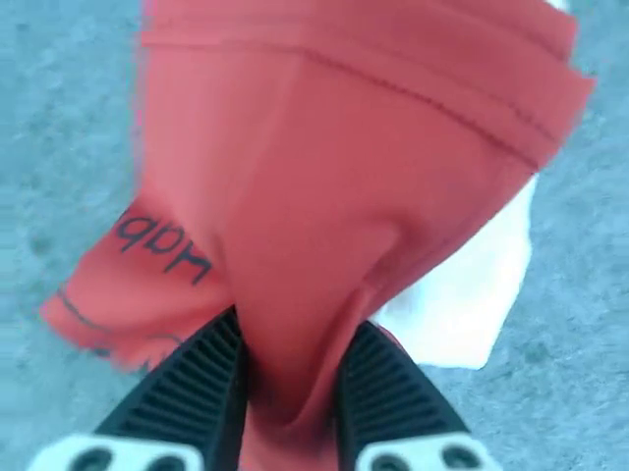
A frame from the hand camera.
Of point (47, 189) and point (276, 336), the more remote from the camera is point (47, 189).
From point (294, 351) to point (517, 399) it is 18.9 centimeters.
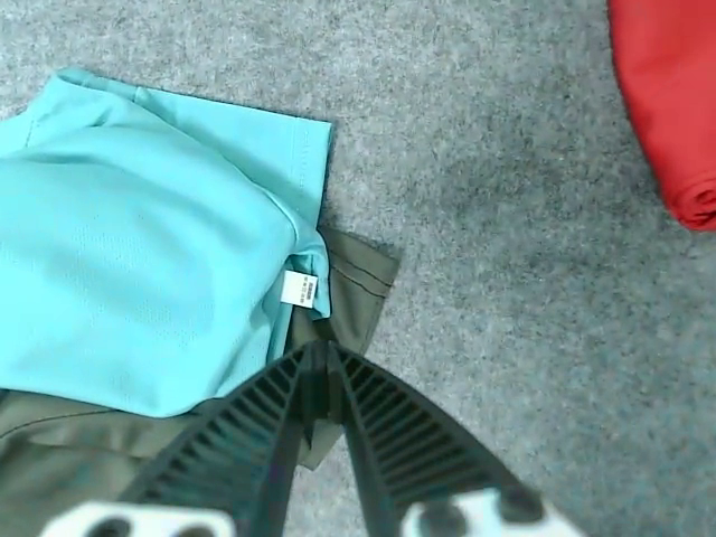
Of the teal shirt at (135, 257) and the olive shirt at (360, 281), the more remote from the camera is the olive shirt.
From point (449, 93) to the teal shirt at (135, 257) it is 14.3 centimeters.
